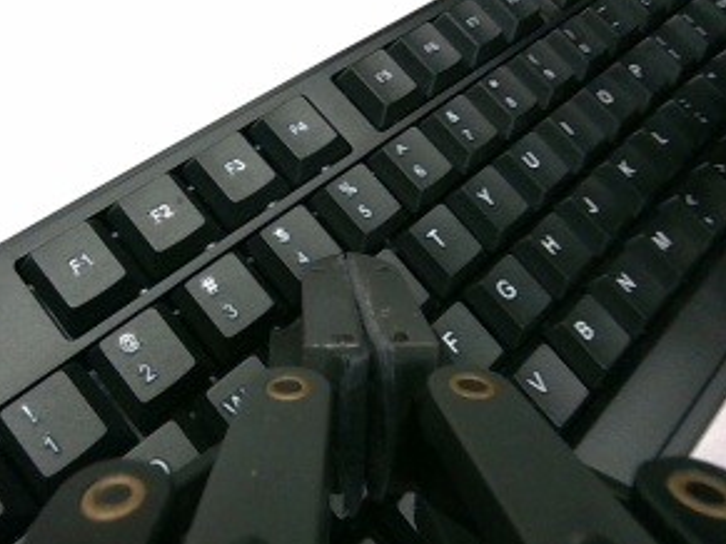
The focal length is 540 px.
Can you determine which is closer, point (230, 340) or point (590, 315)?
point (230, 340)

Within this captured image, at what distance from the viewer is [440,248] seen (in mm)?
124

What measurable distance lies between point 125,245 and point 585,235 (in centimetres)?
10.9

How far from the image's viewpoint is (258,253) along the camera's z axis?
11.2 cm

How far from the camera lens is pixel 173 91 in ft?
0.474

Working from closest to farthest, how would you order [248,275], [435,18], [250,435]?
[250,435], [248,275], [435,18]

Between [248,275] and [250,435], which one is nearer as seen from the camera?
[250,435]

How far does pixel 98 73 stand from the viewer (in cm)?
13.9

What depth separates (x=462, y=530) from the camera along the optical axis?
0.217ft

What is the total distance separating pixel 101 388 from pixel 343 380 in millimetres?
49

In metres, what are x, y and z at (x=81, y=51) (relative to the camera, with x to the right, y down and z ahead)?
(-0.078, -0.061, 0.140)

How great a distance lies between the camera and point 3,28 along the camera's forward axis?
13.5 cm

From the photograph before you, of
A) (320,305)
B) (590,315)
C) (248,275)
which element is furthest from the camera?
(590,315)

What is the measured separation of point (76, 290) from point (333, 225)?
0.055 meters

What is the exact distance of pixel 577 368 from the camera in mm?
126

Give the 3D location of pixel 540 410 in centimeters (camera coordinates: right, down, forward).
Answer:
(3.7, 2.9, 11.9)

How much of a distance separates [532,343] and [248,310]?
0.067 m

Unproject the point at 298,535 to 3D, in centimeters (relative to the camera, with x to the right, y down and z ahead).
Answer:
(-0.6, 2.3, 4.8)

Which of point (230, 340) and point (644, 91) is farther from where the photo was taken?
point (644, 91)

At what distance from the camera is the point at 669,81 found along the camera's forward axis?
174 millimetres

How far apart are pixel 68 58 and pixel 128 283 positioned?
79 millimetres

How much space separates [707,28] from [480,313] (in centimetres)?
14.1

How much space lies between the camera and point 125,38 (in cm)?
14.6
